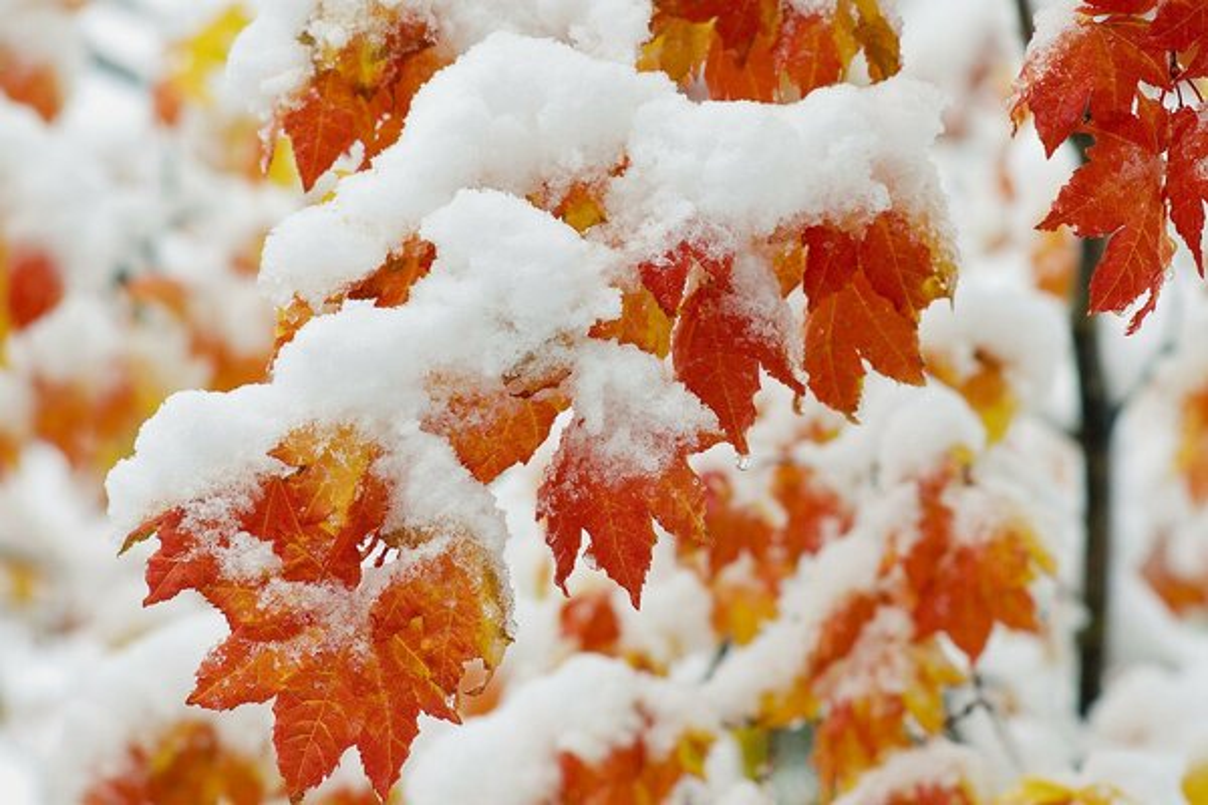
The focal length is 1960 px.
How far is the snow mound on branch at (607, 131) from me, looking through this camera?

Approx. 60.5 cm.

